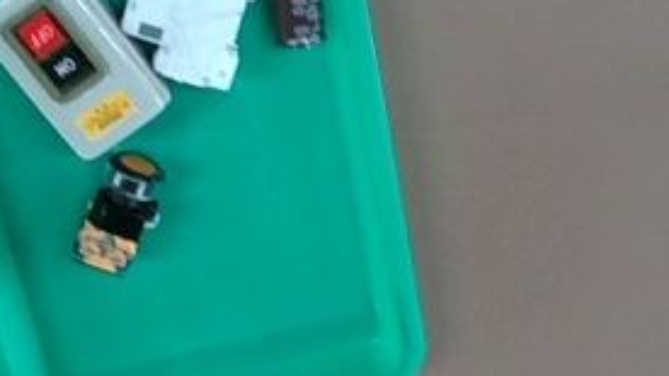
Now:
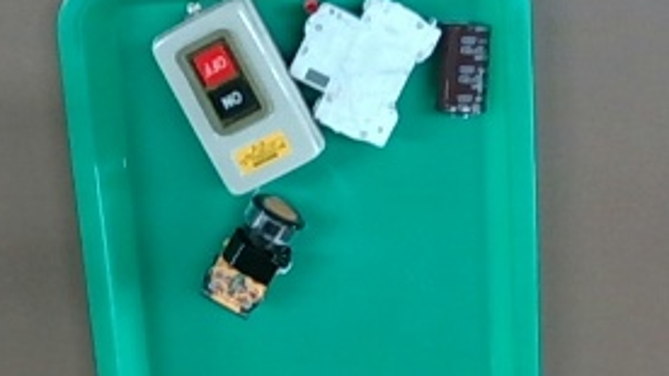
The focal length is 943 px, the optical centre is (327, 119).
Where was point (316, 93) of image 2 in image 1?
[152, 46]
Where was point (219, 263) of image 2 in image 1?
[86, 226]
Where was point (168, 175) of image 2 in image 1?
[20, 147]
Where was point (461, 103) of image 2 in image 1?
[300, 34]
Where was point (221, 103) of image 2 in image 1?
[55, 71]
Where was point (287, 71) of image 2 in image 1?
[118, 29]
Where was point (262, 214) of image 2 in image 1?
[120, 173]
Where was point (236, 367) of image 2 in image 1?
[123, 322]
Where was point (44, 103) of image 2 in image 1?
out of view
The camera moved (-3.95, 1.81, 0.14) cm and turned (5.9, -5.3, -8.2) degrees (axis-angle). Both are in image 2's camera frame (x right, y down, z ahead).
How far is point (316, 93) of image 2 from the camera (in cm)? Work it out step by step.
Match in image 1: (152, 46)
Lens distortion: small
Without the rotation = (152, 46) rotated by (-5.9, 5.3, 8.2) degrees = (246, 126)
Shift in x = 246 - 316 = -70 px
Pixels from centre = 246 - 327 = -81 px
Depth = (focal length * move right - pixels from centre * move ahead) / shift = (943 * (-3.95) - (-81) * 0.14) / (-70) = (-3724.85 - (-11.34)) / (-70) = -3713.51 / (-70) = 53.1 cm
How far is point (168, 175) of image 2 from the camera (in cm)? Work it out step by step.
Match in image 1: (20, 147)
Lens distortion: small
Without the rotation = (20, 147) rotated by (-5.9, 5.3, 8.2) degrees = (104, 205)
Shift in x = 104 - 168 = -64 px
Pixels from centre = 104 - 327 = -223 px
Depth = (focal length * move right - pixels from centre * move ahead) / shift = (943 * (-3.95) - (-223) * 0.14) / (-64) = (-3724.85 - (-31.22)) / (-64) = -3693.63 / (-64) = 57.7 cm
